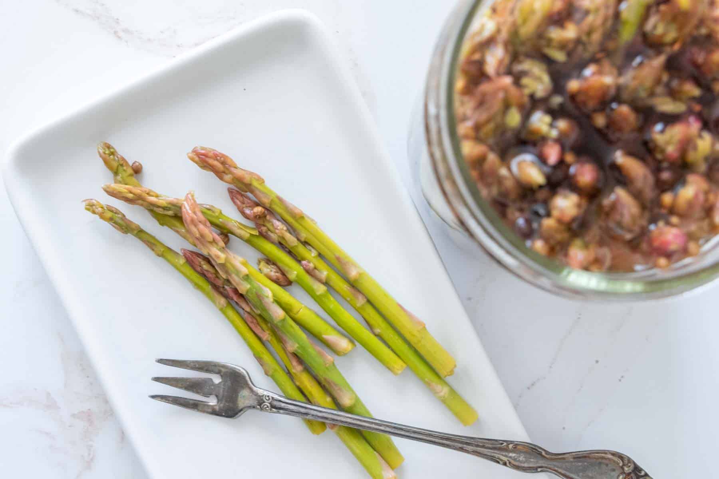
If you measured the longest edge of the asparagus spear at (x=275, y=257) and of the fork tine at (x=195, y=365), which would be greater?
That would be the asparagus spear.
